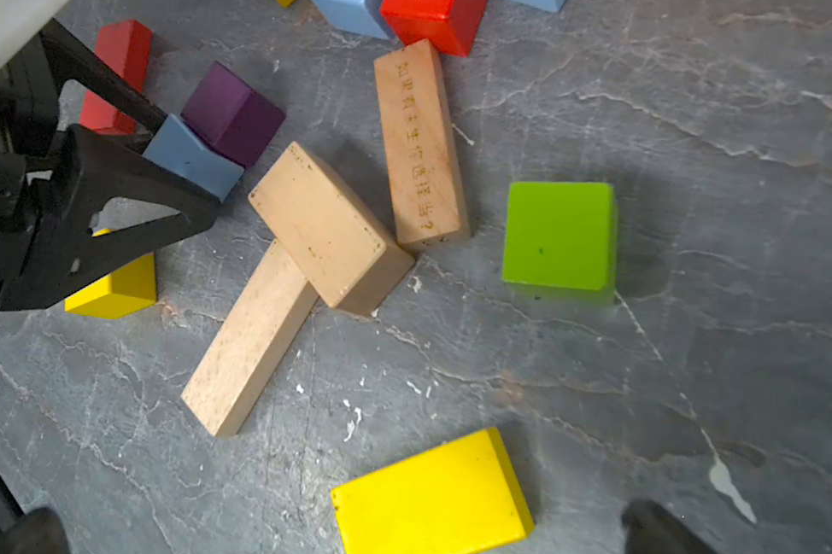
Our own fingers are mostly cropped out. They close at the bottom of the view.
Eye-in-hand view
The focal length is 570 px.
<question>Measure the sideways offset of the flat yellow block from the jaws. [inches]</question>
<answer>Close to 1 inch right.</answer>
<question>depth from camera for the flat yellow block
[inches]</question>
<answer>7 inches.</answer>
